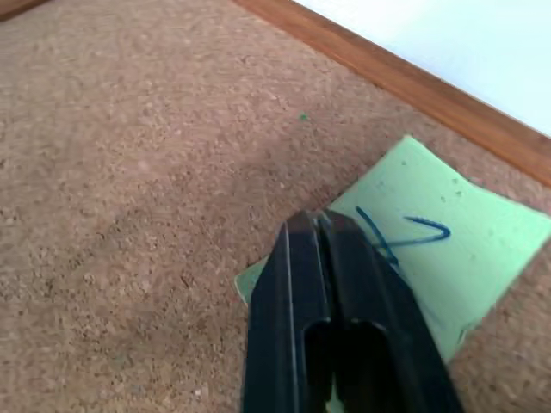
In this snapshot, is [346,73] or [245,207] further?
[346,73]

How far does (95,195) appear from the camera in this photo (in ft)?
0.373

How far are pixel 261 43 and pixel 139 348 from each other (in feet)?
0.425

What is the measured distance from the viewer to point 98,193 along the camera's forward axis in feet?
0.374

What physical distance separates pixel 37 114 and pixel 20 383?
10.0 centimetres

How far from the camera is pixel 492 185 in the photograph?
108mm

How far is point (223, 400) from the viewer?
82 millimetres

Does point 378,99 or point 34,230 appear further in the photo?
point 378,99

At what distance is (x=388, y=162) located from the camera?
0.114 metres

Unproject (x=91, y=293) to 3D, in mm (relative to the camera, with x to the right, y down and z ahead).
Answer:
(-52, 25, 97)

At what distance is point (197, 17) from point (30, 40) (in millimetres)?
81

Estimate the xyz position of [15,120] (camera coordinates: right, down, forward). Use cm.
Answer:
(-10.2, -3.4, 13.3)

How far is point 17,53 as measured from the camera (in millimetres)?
156

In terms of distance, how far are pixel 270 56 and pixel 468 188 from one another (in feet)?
0.308

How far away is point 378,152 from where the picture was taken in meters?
0.117

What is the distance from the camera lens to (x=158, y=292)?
0.096 m

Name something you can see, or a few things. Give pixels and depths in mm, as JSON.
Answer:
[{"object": "green note", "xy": [448, 249], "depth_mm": 97}]

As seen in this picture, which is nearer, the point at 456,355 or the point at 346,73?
the point at 456,355
